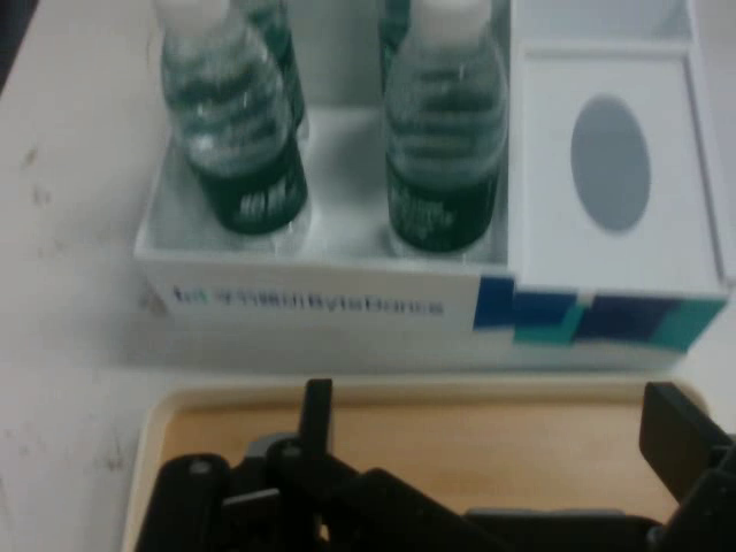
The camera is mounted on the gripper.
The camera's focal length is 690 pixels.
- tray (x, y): (x=230, y=432)
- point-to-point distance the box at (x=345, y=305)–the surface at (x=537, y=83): 167 millimetres
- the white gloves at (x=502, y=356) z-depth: Not visible
